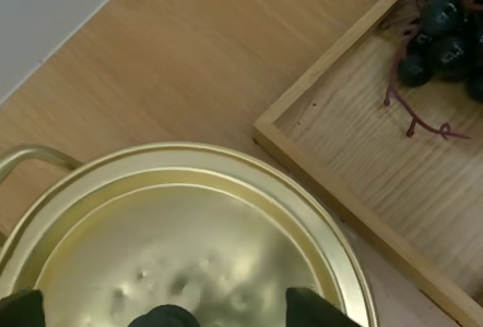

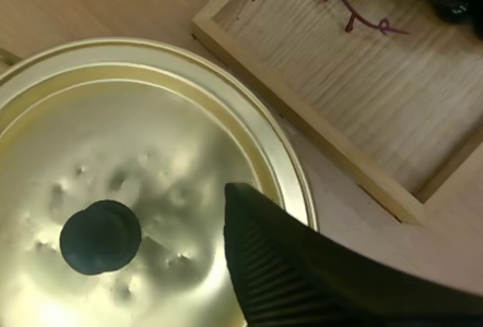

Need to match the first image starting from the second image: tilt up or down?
up

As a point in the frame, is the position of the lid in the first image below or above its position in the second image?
below

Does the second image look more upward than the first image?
no

